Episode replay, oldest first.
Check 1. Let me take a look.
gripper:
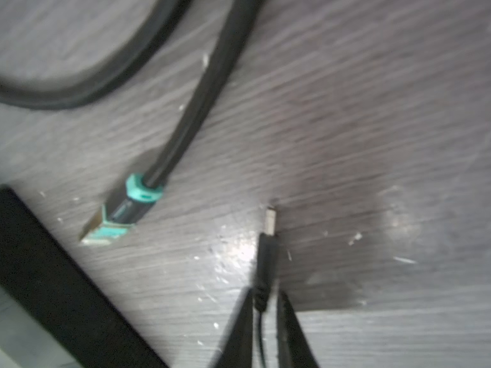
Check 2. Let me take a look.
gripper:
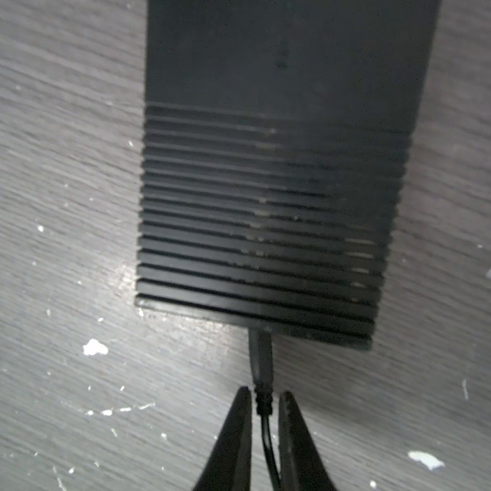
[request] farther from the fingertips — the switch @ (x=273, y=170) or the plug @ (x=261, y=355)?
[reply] switch
